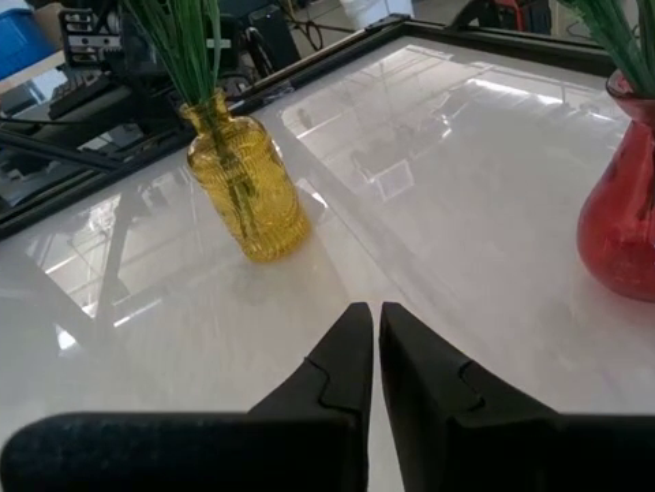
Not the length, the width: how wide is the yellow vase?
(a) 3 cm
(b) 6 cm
b
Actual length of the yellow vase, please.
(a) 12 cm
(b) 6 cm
a
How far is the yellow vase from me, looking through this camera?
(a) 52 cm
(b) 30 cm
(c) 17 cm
b
